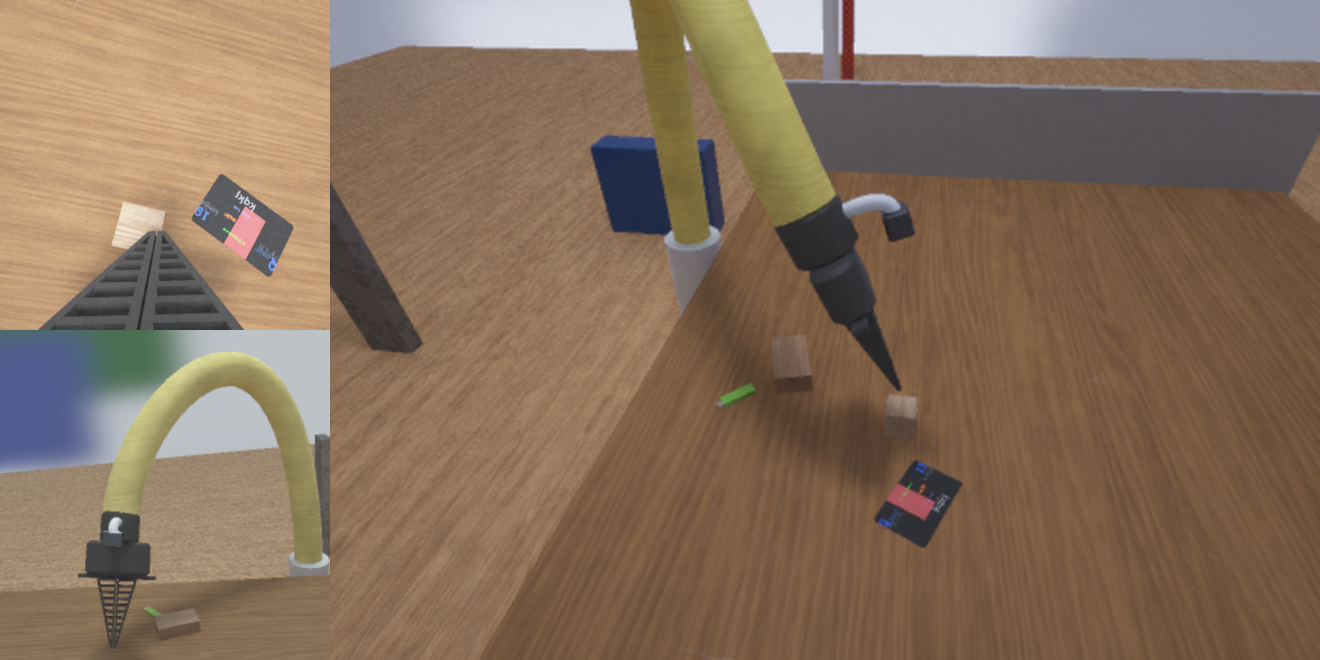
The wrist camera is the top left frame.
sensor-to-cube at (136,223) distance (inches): 7.5
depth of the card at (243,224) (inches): 9.3
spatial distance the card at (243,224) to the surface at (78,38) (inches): 9.5
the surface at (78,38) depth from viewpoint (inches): 10.4
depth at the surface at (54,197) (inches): 8.5
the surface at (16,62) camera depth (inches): 9.6
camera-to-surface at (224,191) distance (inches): 9.5
